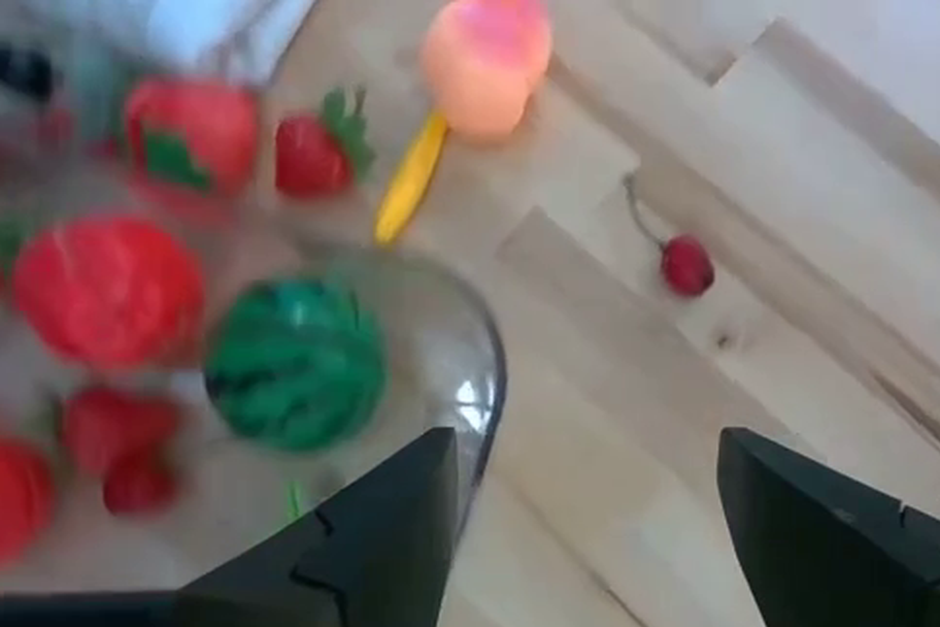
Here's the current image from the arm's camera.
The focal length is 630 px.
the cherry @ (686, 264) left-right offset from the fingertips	Right by 43mm.
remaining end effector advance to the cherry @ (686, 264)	143mm.
